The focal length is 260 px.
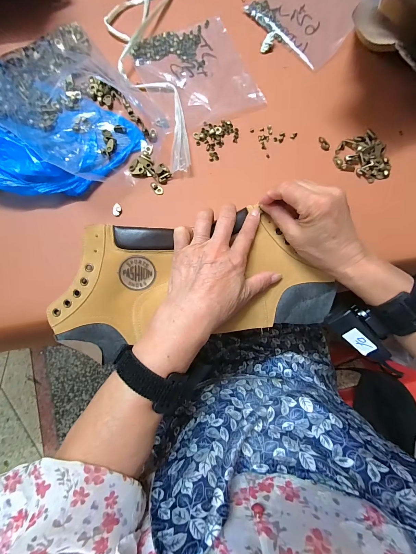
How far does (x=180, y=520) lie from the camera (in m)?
0.19

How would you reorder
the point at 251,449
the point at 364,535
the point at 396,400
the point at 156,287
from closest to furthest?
the point at 364,535, the point at 251,449, the point at 156,287, the point at 396,400

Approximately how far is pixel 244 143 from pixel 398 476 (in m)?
0.37

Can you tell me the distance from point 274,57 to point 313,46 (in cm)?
6.0

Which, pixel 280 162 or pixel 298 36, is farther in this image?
pixel 298 36

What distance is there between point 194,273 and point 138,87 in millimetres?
266

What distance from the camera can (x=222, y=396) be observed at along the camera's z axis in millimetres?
301

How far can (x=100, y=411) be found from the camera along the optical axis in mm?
212

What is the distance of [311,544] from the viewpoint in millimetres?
173

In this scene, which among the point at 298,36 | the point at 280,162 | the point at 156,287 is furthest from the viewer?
the point at 298,36

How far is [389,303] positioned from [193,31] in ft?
1.43

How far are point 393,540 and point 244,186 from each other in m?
0.34

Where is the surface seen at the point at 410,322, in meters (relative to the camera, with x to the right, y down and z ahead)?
(0.191, 0.043, 0.245)

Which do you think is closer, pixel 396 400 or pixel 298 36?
pixel 298 36

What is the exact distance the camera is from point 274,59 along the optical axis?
1.187 ft

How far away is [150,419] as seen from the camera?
214 millimetres

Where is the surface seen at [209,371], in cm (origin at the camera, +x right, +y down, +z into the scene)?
(0.2, 17.3, 47.3)

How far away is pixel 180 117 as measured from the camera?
1.098 ft

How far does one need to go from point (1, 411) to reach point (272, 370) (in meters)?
1.20

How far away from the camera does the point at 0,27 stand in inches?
16.45

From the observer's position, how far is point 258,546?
0.18 m

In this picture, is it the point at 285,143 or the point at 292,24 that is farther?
the point at 292,24

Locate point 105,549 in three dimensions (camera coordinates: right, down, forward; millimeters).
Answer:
(-68, 181, 173)
